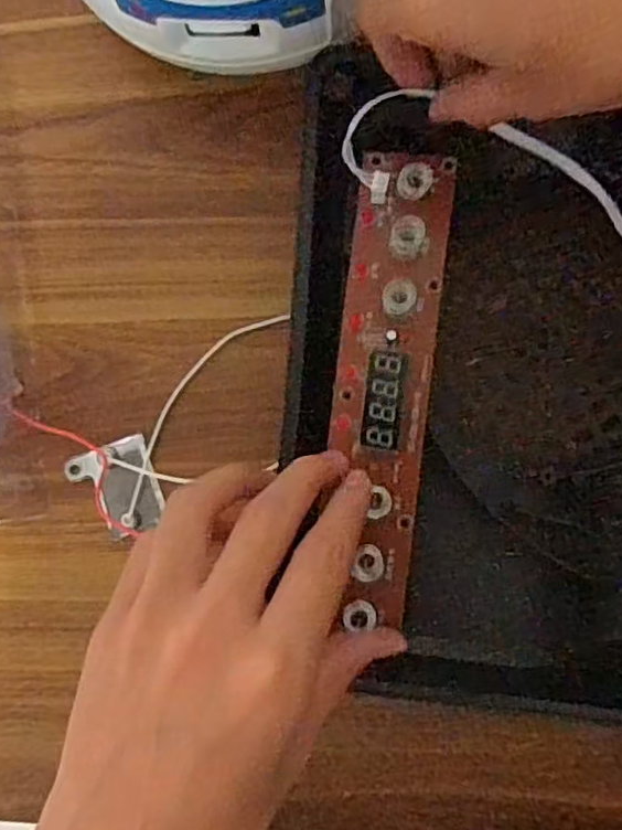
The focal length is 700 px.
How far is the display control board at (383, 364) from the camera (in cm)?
29.1
